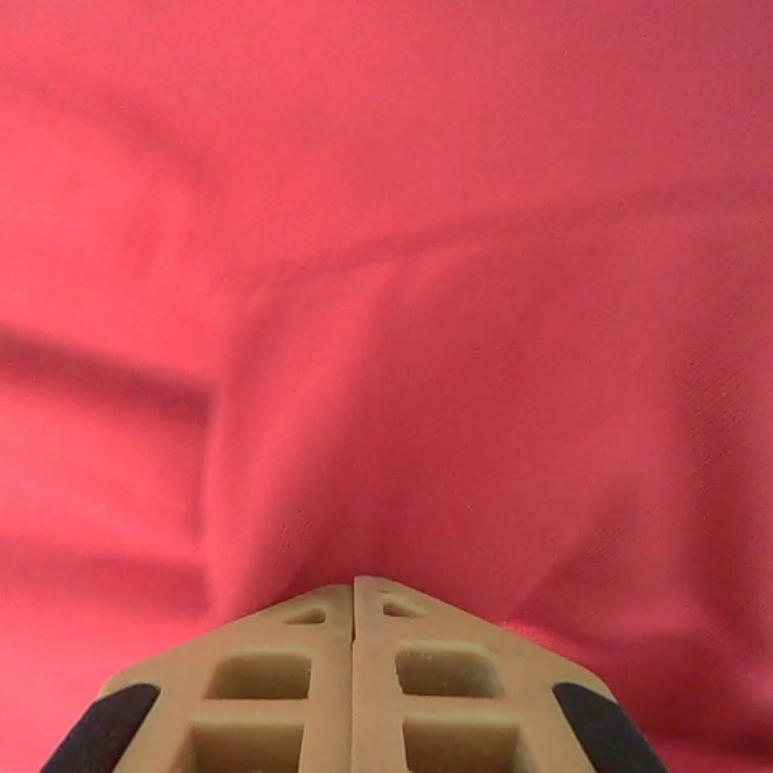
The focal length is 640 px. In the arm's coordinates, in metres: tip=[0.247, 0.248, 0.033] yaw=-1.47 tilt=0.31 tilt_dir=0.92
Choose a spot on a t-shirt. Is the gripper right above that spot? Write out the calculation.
T-shirt: at (247, 305)
Spot straight below the gripper: (371, 576)
Gap right in the image ~ -0.020 m
Gap up in the image ~ 0.044 m
Image right, in the arm's axes = (cos(yaw), sin(yaw)) = (cos(-1.47), sin(-1.47)) = (0.101, -0.995)
Image up, in the arm's axes = (-sin(yaw), cos(yaw)) = (0.995, 0.101)
Move = gap right * image right + gap up * image up = -0.020 * (0.101, -0.995) + 0.044 * (0.995, 0.101) = (0.042, 0.024) m
Target = tip + move = (0.247, 0.248) + (0.042, 0.024) = (0.289, 0.272) m
Length of the move = sqrt(0.042**2 + 0.024**2) = 0.048 m
Lined up (within 0.02 m)? 0.048 >= 0.02, so no
